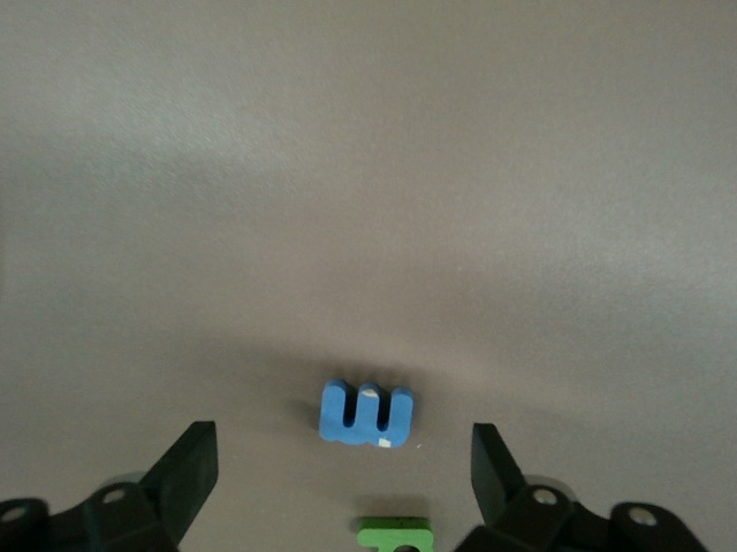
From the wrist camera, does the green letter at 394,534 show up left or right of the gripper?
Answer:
right
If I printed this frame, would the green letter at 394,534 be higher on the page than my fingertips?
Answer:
no
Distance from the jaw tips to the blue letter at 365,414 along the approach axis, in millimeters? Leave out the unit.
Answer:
15
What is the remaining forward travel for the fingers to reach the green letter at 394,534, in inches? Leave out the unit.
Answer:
0.7
